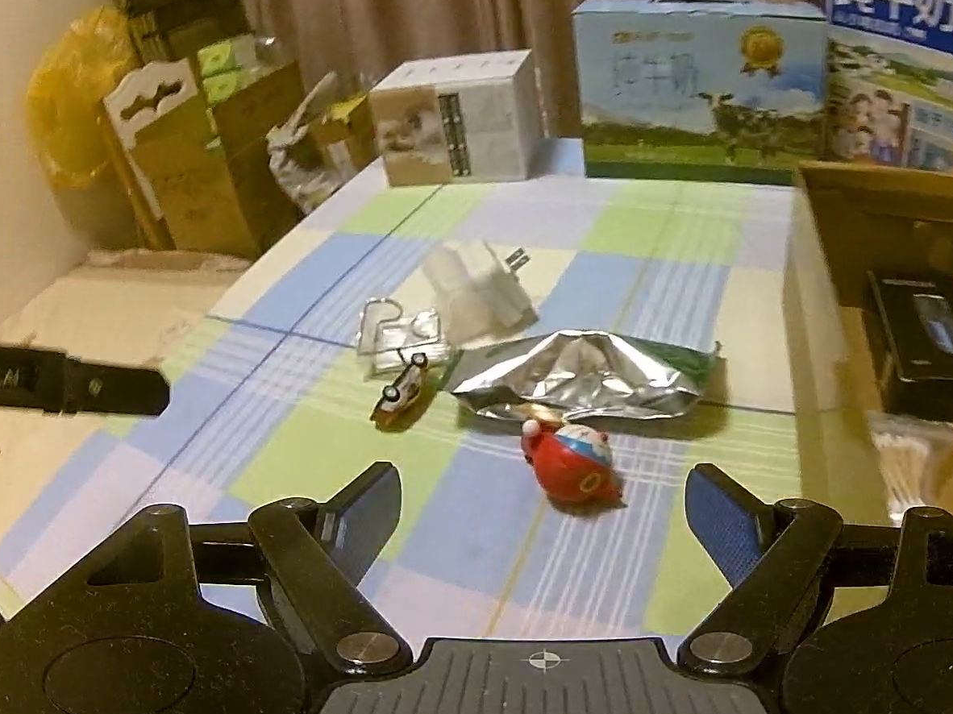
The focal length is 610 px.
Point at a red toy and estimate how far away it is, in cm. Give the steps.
Location: (573, 458)
Opposite edges: (528, 461), (611, 461)
Apparent size = 611 − 528 = 83 px
Physical size ≈ 4.8 cm
Distance from the camera = focal length × physical size / apparent size = 610 × 4.8 / 83 = 35.3 cm
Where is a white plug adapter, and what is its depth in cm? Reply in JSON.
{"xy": [488, 288], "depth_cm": 45.7}
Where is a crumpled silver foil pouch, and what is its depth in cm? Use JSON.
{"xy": [586, 377], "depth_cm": 39.8}
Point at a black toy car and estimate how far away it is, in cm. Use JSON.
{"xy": [401, 388], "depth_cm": 41.1}
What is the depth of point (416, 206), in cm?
68.6
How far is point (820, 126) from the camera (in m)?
0.583
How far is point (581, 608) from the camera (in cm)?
29.4
